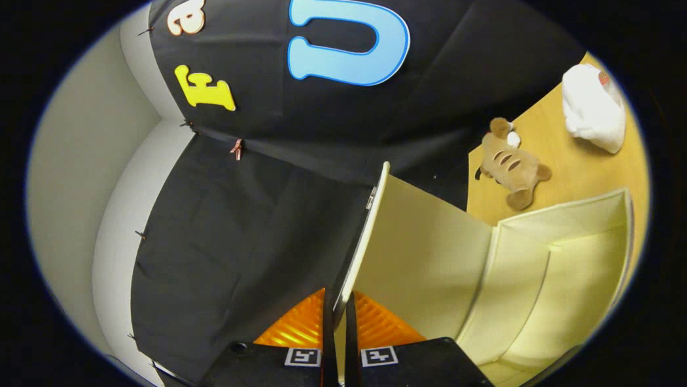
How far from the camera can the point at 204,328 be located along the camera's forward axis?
738mm

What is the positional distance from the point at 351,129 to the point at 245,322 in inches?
43.83

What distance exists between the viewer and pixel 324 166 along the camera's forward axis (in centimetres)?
101.6

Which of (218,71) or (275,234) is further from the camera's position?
(275,234)

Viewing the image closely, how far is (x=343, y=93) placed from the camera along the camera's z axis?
61.1 centimetres

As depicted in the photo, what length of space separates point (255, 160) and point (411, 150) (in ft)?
2.598

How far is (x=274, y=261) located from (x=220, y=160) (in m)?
0.727

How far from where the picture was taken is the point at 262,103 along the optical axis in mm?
762

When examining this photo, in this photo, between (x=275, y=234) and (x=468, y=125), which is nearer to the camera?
(x=468, y=125)

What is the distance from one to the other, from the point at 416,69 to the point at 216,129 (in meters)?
1.134

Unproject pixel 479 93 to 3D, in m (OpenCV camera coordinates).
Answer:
(0.359, -0.310, 0.425)

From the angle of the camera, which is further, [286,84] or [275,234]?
[275,234]

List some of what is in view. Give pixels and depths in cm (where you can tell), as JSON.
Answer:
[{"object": "brown plush toy", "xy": [511, 165], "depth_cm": 34.2}, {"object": "cream box", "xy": [564, 266]}, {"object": "storage box lid", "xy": [421, 253]}]

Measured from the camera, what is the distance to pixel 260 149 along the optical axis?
108.3cm

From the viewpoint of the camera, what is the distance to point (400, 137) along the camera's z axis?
29.12 inches

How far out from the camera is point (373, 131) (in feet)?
2.462

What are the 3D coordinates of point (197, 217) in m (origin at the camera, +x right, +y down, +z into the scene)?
(-0.798, 0.138, 0.970)

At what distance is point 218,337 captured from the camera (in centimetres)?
73.0
